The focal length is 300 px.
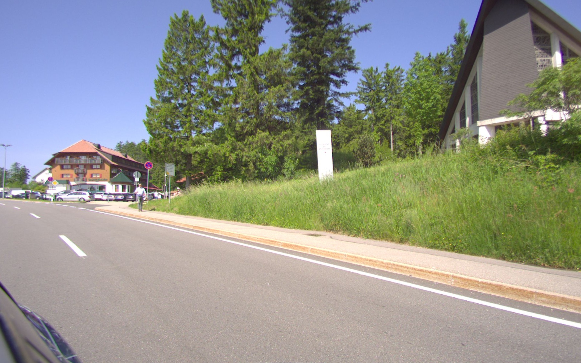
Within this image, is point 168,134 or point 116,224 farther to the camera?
point 168,134

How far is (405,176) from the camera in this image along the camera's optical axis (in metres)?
10.2

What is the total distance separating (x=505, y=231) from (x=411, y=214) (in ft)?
6.67

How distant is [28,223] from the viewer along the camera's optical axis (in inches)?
525

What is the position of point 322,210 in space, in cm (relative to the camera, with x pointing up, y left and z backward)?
(-104, -130, -1065)

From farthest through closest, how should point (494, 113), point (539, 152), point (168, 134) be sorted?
point (168, 134) > point (494, 113) > point (539, 152)

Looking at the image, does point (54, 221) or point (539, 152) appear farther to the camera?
point (54, 221)

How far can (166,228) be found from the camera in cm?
1171

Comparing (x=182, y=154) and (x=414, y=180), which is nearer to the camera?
(x=414, y=180)

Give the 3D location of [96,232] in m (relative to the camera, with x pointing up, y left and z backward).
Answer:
(-1.74, 6.57, -10.48)

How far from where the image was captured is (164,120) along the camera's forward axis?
28658 millimetres

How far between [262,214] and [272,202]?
96 cm

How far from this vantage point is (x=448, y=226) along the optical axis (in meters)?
7.31

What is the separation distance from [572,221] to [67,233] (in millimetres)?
13779

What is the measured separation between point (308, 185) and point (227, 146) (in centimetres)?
1415

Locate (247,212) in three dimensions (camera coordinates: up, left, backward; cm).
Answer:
(-137, 165, -1315)

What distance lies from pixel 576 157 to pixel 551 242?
2855mm

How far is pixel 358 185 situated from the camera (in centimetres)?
1050

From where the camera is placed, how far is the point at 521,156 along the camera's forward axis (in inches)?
317

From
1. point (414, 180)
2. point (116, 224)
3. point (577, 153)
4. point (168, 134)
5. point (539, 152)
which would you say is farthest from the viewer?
point (168, 134)

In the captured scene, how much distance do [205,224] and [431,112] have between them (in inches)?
935

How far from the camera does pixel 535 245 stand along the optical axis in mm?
5793

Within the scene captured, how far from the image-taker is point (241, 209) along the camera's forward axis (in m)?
13.5
